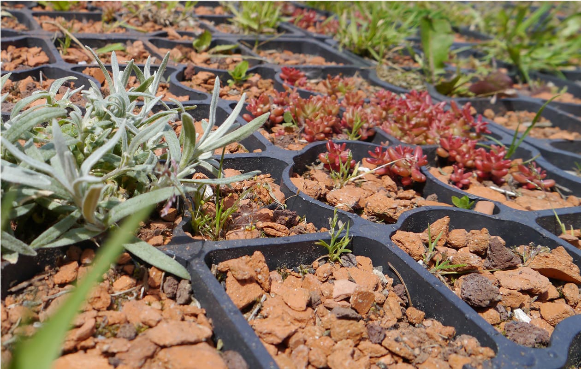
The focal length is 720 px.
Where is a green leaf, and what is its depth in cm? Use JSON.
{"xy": [139, 203], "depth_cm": 23.2}
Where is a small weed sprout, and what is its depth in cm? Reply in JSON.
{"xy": [334, 241], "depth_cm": 26.8}
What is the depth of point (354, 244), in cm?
27.6
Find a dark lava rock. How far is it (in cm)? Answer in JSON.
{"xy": [526, 334], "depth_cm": 25.0}
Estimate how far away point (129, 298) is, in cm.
23.4
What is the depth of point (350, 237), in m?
0.273
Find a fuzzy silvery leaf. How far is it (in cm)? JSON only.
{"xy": [223, 179], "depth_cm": 24.7}
